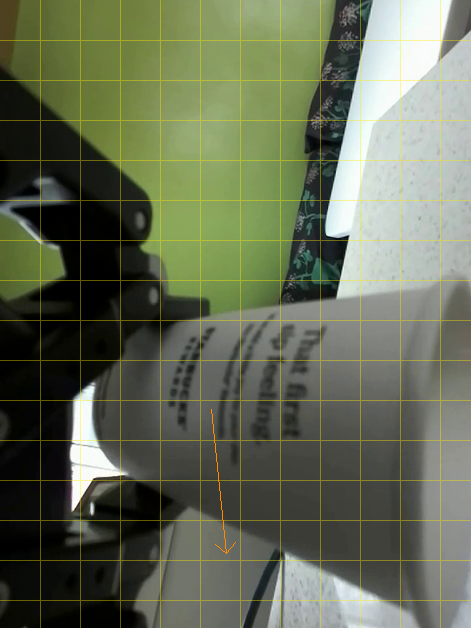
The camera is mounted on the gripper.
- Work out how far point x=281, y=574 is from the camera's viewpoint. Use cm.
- About 42.7 cm from the camera.
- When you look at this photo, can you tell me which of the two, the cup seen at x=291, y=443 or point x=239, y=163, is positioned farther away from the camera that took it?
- I'd go with point x=239, y=163.
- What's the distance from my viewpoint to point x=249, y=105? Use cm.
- Around 215.1 cm.
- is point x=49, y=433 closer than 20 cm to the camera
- Yes.
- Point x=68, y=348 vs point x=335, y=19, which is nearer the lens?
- Point x=68, y=348, by the look of it.
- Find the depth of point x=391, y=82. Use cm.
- Depth: 108.6 cm.
